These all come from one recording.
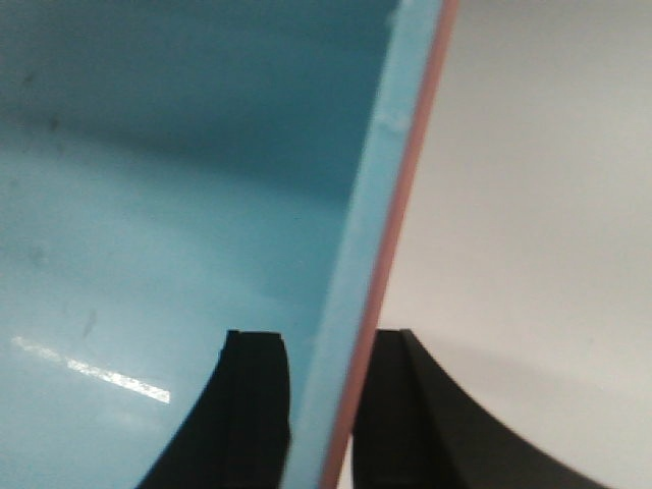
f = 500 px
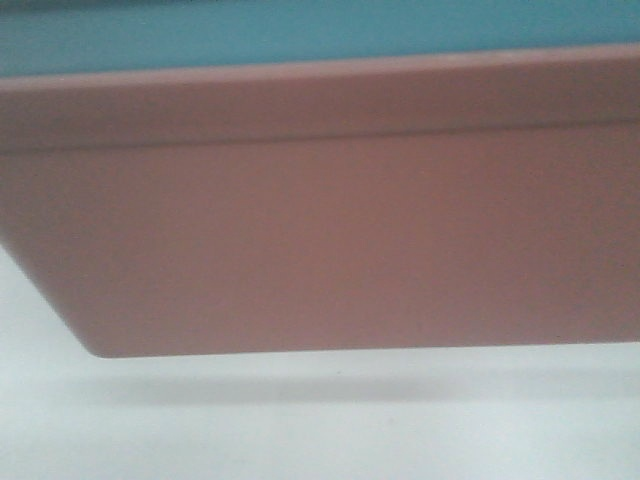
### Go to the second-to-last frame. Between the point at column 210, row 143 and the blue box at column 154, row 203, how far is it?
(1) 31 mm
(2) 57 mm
1

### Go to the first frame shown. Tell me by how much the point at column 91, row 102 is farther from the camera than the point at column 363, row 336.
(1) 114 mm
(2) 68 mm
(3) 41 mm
1

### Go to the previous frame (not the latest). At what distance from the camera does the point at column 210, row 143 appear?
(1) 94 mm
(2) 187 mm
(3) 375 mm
2

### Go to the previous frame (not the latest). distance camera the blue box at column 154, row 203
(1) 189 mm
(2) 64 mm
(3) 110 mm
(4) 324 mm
1

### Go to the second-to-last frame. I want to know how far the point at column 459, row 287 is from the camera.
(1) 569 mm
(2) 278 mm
2

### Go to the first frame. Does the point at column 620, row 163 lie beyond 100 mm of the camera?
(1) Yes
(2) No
1

